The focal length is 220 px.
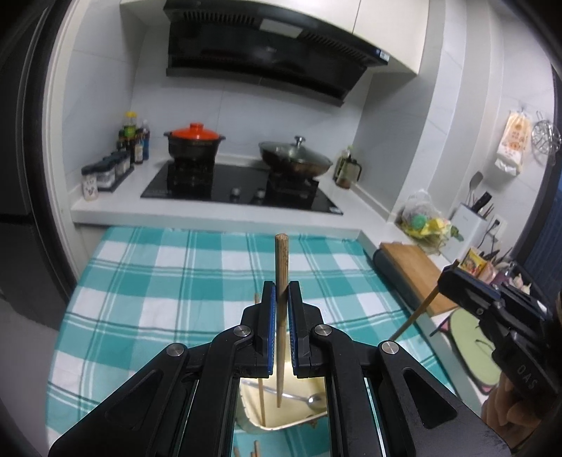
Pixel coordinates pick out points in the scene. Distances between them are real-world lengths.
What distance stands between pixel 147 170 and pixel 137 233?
418 millimetres

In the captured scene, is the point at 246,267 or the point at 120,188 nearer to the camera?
the point at 246,267

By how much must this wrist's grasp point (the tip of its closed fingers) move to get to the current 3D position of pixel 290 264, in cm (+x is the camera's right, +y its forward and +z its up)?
(3.4, 47.6, -5.3)

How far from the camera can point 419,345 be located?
42.8 centimetres

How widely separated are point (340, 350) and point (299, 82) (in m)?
1.093

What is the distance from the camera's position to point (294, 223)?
69.7cm

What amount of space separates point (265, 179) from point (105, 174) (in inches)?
26.74

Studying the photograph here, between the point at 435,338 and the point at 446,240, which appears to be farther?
the point at 446,240

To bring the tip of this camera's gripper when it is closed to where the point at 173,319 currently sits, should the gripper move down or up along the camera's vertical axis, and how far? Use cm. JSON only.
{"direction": "down", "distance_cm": 13.8}

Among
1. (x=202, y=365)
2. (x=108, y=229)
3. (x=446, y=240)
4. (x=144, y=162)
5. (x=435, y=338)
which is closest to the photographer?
(x=202, y=365)

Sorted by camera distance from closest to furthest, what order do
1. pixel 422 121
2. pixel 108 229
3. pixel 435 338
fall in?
pixel 435 338, pixel 108 229, pixel 422 121

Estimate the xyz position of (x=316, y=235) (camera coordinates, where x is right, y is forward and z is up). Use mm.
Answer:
(130, 741, -8)

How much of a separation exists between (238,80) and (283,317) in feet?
3.487

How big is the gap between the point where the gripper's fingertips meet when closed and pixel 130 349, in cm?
35.7

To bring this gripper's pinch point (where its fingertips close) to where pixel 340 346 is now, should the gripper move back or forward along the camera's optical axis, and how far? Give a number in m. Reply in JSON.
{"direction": "back", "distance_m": 0.063}

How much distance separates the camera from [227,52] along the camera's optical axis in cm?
65.6

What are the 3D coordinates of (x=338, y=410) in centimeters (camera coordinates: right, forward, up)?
(1.6, 4.3, -4.8)

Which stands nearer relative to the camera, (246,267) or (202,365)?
(202,365)

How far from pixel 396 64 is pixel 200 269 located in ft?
3.714

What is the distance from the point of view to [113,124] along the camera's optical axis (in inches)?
25.40

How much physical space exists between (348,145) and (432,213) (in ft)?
2.081

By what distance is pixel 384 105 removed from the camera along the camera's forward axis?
899 mm

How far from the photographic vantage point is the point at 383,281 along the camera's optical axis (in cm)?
63.3

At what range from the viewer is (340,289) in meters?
0.564

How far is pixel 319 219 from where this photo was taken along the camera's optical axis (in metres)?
0.768

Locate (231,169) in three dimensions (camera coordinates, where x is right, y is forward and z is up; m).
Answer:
(-0.223, 0.984, 0.298)

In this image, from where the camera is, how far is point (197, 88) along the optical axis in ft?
2.739
